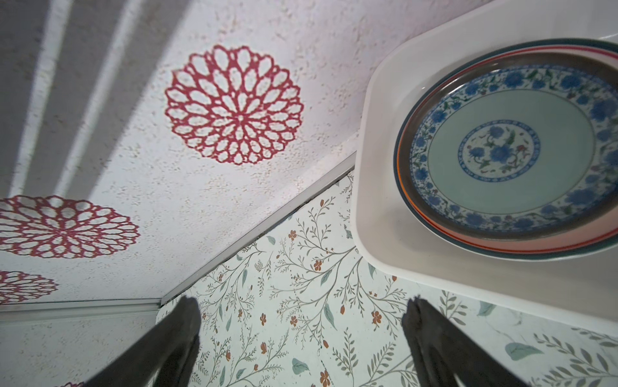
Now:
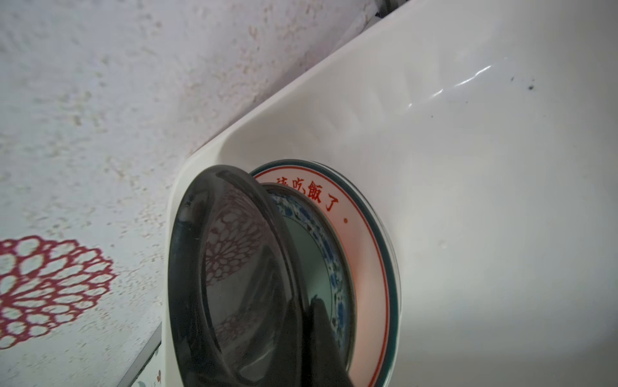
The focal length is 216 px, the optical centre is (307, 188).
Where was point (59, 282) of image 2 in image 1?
[270, 123]
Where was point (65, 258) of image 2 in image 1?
[286, 103]
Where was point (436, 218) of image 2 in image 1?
out of view
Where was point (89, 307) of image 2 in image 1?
[267, 158]
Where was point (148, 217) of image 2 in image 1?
[344, 92]
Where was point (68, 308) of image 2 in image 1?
[259, 150]
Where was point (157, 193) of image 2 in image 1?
[363, 70]
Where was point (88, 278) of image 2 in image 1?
[283, 130]
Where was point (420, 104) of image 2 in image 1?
out of view
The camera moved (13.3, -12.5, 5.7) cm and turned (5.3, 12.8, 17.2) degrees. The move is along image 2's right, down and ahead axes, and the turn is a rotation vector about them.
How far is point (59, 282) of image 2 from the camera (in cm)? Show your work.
In image 1: (270, 123)
Lens distortion: small
With the camera's turn undone = (270, 123) rotated by (-5.3, -12.8, -17.2) degrees = (203, 162)
Shift in x = 203 - 59 = 144 px
Pixels from centre = 203 - 307 = -104 px
Depth = (focal length × move right - pixels from centre × move ahead) / shift = (216 × 13.3 - (-104) × 5.7) / 144 = (2872.8 - (-592.8)) / 144 = 3465.6 / 144 = 24.1 cm
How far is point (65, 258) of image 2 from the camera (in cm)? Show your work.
In image 1: (286, 103)
Lens distortion: small
With the camera's turn undone = (286, 103) rotated by (-5.3, -12.8, -17.2) degrees = (215, 138)
Shift in x = 215 - 65 = 150 px
Pixels from centre = 215 - 307 = -92 px
Depth = (focal length × move right - pixels from centre × move ahead) / shift = (216 × 13.3 - (-92) × 5.7) / 150 = (2872.8 - (-524.4)) / 150 = 3397.2 / 150 = 22.6 cm
